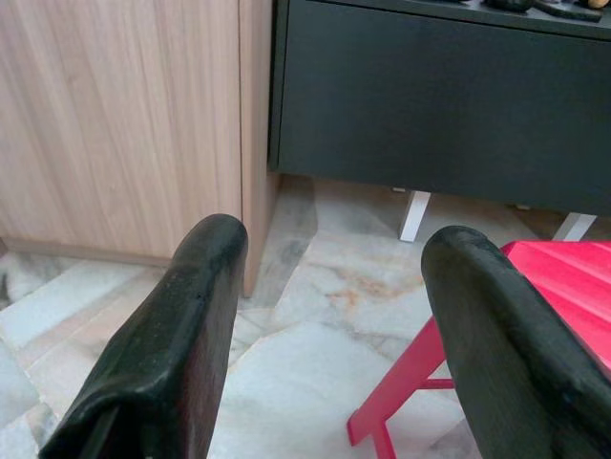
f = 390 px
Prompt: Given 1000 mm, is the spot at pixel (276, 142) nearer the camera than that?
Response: yep

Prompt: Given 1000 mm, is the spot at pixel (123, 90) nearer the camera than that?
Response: yep

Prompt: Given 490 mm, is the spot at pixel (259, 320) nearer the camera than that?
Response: nope

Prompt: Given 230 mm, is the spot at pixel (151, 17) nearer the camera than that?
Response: nope

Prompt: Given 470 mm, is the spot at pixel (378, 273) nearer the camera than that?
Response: nope

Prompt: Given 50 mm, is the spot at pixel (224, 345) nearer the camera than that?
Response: nope

